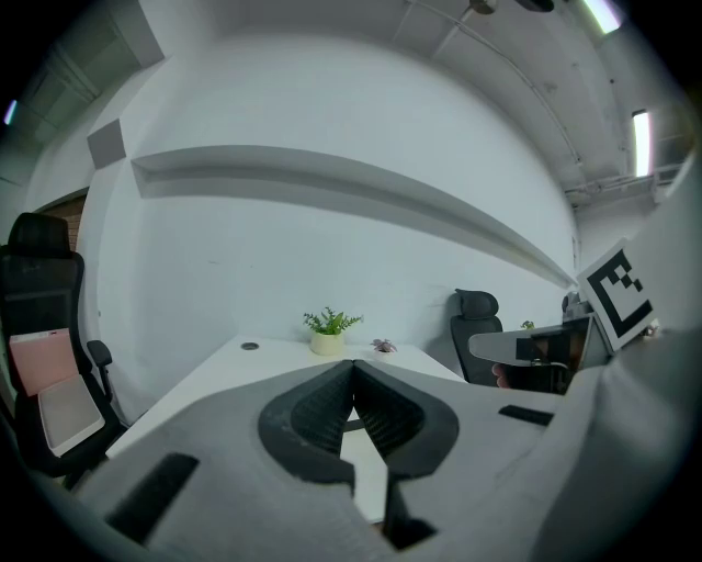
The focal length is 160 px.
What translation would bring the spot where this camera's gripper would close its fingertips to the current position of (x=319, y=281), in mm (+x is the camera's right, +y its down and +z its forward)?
(-139, -47, 571)

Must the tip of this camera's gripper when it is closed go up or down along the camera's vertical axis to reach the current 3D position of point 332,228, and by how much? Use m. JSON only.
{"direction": "up", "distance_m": 0.273}

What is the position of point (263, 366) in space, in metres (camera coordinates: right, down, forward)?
(-0.260, 0.256, 0.426)

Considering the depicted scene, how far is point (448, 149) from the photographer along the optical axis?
0.647 metres

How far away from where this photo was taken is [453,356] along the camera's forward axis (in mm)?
879

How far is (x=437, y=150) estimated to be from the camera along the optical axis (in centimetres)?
62.8

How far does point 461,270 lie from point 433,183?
1.737 feet

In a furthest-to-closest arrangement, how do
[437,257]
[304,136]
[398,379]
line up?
[437,257], [304,136], [398,379]

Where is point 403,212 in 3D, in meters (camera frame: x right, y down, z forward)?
(0.257, -0.336, 0.767)

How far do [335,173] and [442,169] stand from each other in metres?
0.501

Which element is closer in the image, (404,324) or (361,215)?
(361,215)

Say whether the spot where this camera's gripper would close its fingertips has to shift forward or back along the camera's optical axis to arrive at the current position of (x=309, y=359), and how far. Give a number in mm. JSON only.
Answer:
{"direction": "forward", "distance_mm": 412}

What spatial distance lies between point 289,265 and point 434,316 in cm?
77.4

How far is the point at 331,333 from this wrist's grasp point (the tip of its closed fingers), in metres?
0.517

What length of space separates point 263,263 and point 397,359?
2.140 ft

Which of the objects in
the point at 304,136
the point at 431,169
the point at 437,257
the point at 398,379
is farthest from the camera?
the point at 437,257

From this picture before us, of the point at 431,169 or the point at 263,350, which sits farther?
the point at 431,169

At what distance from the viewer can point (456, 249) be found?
859 mm

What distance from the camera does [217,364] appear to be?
364 mm

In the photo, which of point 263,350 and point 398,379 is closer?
point 398,379

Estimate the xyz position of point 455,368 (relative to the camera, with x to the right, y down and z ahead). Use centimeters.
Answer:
(67.6, 57.2, 89.1)

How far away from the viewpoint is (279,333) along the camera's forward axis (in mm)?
643

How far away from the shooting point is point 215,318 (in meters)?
0.576

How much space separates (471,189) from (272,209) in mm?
964

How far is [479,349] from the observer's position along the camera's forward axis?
0.141 metres

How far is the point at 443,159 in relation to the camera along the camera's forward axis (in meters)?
0.637

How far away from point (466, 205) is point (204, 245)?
48.62 inches
